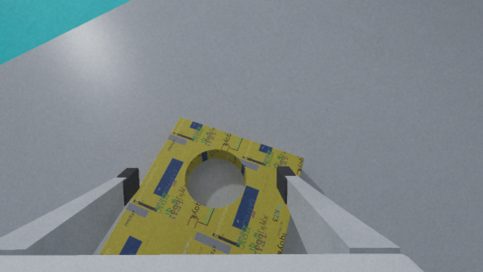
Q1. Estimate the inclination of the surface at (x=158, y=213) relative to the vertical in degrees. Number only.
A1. 90

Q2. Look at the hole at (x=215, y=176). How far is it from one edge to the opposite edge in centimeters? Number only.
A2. 4.6

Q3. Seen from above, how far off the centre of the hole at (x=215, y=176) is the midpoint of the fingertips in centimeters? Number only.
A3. 1.9

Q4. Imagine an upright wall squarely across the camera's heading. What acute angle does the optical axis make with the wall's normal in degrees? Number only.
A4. 58

